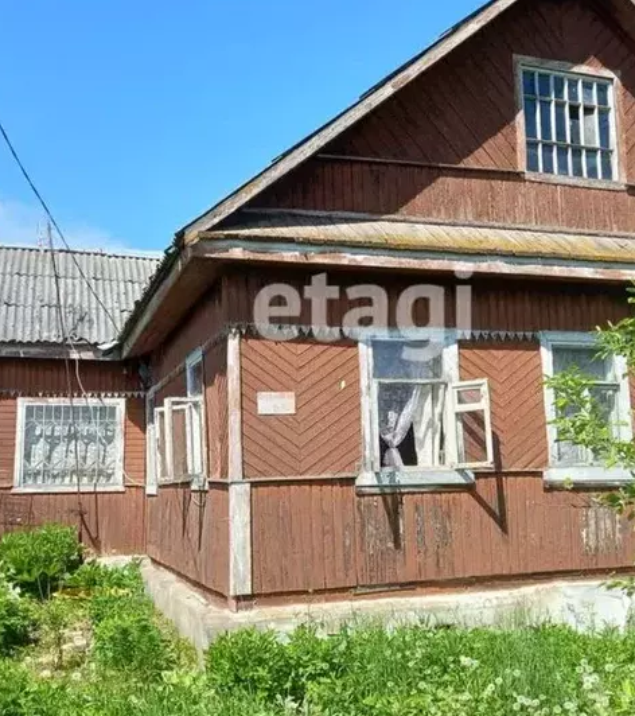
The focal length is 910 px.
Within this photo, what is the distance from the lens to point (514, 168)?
9.65 m

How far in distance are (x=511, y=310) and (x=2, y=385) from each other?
8423mm

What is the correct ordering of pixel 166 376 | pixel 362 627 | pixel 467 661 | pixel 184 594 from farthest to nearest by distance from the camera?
pixel 166 376 → pixel 184 594 → pixel 362 627 → pixel 467 661

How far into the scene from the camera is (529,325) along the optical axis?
9.10 m

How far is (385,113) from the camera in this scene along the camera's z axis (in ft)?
30.0

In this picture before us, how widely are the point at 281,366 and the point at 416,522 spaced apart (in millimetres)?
1907

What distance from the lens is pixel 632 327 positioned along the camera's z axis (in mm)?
3659

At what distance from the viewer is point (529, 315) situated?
9109 millimetres

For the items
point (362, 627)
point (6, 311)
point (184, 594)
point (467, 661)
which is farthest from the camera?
point (6, 311)

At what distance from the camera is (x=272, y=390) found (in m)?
8.15

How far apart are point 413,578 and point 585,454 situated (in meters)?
2.32

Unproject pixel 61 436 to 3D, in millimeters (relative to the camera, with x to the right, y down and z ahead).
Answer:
(-3907, 1192, 14176)

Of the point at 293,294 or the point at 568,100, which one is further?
the point at 568,100

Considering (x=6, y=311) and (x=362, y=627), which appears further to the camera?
(x=6, y=311)

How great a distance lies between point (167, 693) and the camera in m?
5.83

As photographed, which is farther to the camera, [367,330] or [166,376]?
[166,376]

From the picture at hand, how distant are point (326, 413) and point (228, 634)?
2.12m

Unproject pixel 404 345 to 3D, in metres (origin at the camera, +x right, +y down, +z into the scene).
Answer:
(0.84, -0.12, 8.72)

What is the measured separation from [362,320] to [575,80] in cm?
415

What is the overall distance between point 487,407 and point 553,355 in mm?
1393

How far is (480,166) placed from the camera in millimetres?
9488

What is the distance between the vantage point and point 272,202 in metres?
8.60

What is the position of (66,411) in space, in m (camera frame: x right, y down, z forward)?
(-3.85, 0.81, 14.24)
